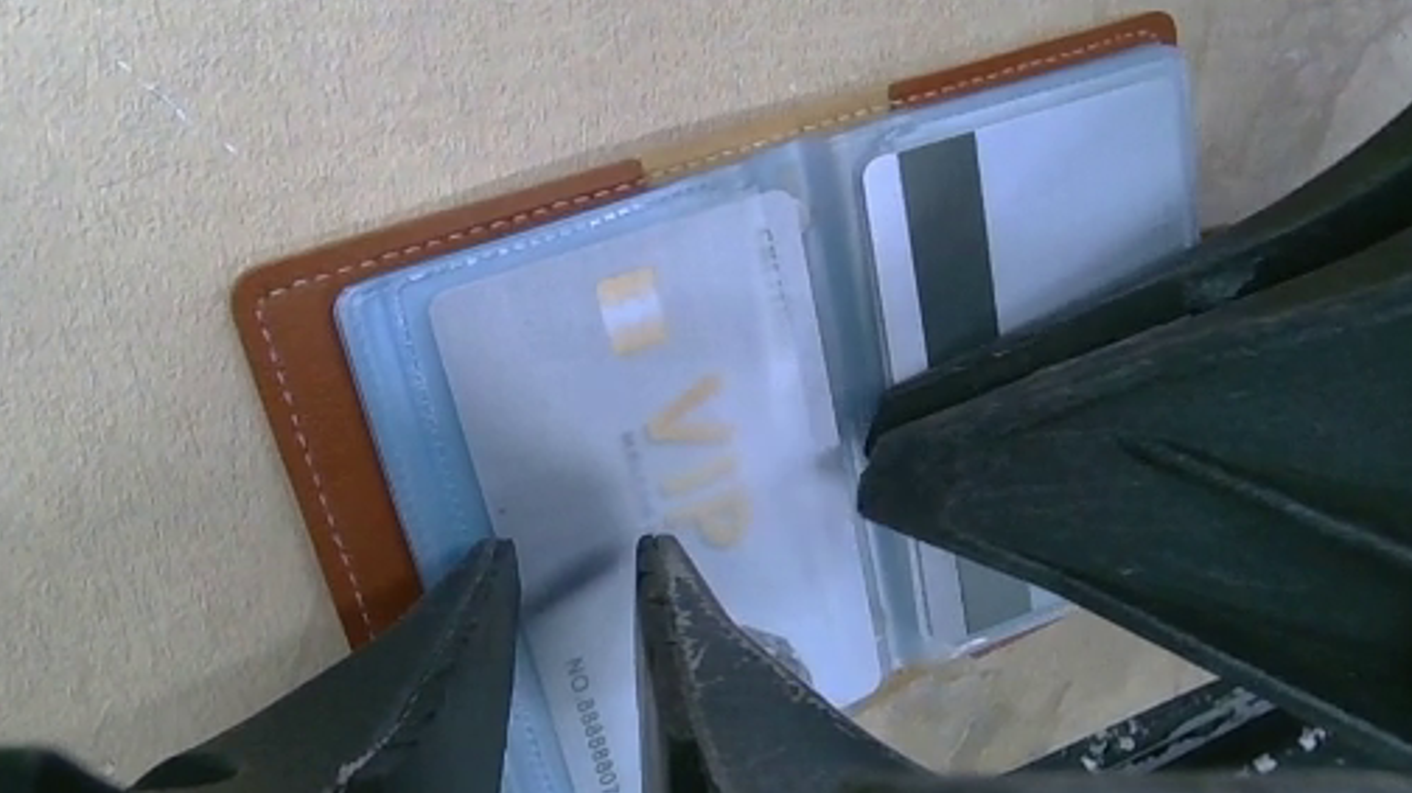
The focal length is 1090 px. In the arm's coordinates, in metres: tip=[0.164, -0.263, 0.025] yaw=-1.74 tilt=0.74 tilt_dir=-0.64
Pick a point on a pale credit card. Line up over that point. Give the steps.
Pale credit card: pixel (640, 388)
Where the gripper would land: (560, 548)
Offset right in the image: about 0.011 m
Offset up in the image: about 0.022 m
Image right, in the arm's axes = (cos(yaw), sin(yaw)) = (cos(-1.74), sin(-1.74)) = (-0.168, -0.986)
Image up, in the arm's axes = (-sin(yaw), cos(yaw)) = (0.986, -0.168)
Move = offset right * image right + offset up * image up = 0.011 * (-0.168, -0.986) + 0.022 * (0.986, -0.168) = (0.020, -0.015) m
Goal = tip + move = (0.164, -0.263) + (0.020, -0.015) = (0.184, -0.278) m
Distance to move = sqrt(0.020^2 + (-0.015)^2) = 0.025 m
Lined up before moving (within 0.02 m)? 0.025 >= 0.02, so no
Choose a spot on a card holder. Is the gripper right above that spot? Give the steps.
Card holder: pixel (808, 155)
Where the gripper would land: (560, 548)
Offset right in the image: about 0.036 m
Offset up in the image: about 0.054 m
Image right, in the arm's axes = (cos(yaw), sin(yaw)) = (cos(-1.74), sin(-1.74)) = (-0.168, -0.986)
Image up, in the arm's axes = (-sin(yaw), cos(yaw)) = (0.986, -0.168)
Move = offset right * image right + offset up * image up = 0.036 * (-0.168, -0.986) + 0.054 * (0.986, -0.168) = (0.047, -0.045) m
Goal = tip + move = (0.164, -0.263) + (0.047, -0.045) = (0.211, -0.308) m
Distance to move = sqrt(0.047^2 + (-0.045)^2) = 0.065 m
Lined up (within 0.02 m)? 0.065 >= 0.02, so no
